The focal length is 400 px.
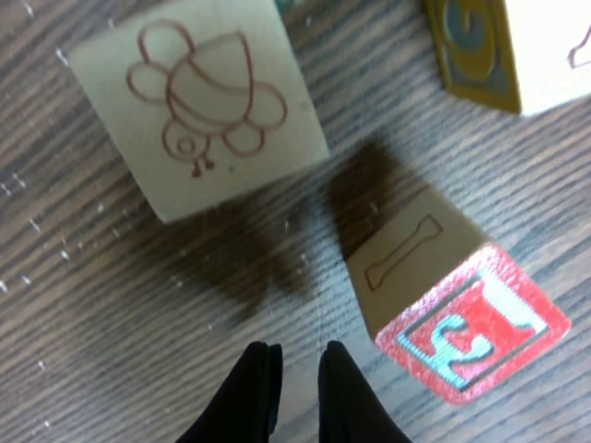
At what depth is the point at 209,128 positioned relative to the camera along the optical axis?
6.0 cm

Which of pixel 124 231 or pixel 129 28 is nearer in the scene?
pixel 129 28

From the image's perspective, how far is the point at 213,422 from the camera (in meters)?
0.059

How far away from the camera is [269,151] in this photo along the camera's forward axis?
0.204 feet

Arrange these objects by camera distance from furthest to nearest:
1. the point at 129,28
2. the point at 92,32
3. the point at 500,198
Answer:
the point at 500,198, the point at 92,32, the point at 129,28

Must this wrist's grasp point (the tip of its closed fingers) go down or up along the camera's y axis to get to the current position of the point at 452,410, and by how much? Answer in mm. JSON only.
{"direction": "down", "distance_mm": 28}

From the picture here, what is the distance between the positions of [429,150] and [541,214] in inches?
1.42

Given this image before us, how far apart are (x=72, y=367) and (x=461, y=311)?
10.8cm

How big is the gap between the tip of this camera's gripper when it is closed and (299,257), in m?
0.027

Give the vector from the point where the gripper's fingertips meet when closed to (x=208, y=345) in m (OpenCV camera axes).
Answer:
(-0.022, 0.002, 0.020)

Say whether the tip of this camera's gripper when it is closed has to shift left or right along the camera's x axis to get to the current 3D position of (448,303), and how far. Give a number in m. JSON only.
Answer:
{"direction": "right", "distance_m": 0.033}

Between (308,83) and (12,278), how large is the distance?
9.0 cm

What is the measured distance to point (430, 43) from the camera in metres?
0.086

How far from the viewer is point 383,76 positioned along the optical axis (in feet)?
0.288

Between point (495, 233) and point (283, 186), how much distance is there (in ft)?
0.187

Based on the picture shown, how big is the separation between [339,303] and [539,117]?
6.7cm

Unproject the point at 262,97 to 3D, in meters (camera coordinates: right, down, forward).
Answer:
(-0.005, -0.018, 0.059)

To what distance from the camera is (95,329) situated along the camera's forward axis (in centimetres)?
11.0

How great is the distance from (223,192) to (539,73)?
5.1 cm

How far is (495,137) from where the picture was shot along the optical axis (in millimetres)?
95

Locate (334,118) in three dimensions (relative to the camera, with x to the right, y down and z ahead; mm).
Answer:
(9, -23, 91)

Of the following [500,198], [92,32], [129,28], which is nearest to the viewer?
[129,28]

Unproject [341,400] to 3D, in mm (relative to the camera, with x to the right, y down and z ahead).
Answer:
(8, 30, 66)

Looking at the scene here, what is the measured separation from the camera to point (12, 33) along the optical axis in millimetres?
80

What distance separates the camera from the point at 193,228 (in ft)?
0.327

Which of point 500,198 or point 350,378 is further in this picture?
point 500,198

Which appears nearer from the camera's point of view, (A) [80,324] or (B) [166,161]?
(B) [166,161]
